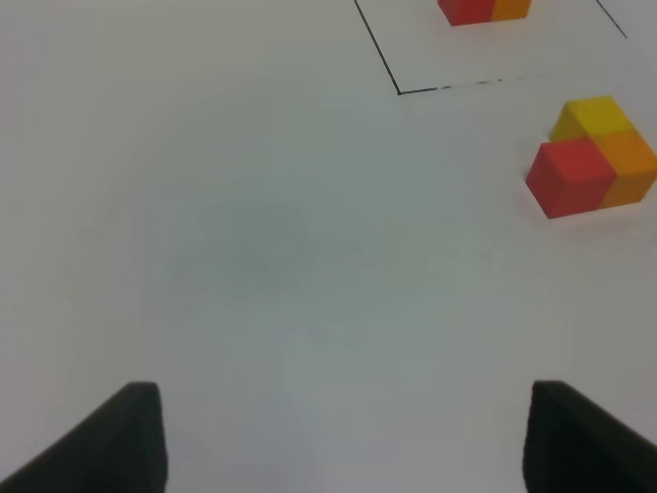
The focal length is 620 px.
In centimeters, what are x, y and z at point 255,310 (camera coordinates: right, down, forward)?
(-4.9, 3.7, 38.4)

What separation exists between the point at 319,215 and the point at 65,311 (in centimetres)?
17.5

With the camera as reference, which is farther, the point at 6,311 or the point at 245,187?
the point at 245,187

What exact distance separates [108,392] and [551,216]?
0.315m

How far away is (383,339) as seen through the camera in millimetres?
376

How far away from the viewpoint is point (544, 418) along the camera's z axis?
108 millimetres

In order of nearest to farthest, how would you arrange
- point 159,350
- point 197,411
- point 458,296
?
point 197,411 → point 159,350 → point 458,296

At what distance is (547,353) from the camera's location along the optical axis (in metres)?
0.376

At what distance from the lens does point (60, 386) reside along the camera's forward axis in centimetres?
34.4

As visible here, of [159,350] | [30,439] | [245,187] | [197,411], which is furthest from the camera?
[245,187]

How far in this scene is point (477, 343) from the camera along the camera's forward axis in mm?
378

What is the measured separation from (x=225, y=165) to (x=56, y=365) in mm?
187

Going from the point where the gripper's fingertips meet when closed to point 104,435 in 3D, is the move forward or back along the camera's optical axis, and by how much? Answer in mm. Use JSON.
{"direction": "back", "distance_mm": 27}

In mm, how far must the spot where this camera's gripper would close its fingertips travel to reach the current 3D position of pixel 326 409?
228

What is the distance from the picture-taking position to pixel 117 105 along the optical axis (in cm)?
50.5

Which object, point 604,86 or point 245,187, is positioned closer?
point 245,187

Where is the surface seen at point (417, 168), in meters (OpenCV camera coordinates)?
(0.064, -0.063, 0.478)

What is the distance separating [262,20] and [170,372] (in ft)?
1.230

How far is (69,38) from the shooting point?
1.830 ft

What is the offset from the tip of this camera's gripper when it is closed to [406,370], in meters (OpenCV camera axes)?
(0.038, 0.040, 0.239)

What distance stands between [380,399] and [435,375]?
3.7 cm

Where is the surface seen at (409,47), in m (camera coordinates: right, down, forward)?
(0.069, -0.188, 0.581)

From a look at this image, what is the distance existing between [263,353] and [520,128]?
294 mm

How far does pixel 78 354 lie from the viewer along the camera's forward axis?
358 mm

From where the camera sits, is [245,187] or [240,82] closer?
[245,187]

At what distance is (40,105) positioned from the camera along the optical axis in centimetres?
49.9

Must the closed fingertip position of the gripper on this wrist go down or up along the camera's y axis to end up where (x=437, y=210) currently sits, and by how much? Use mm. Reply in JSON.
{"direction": "up", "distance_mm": 59}
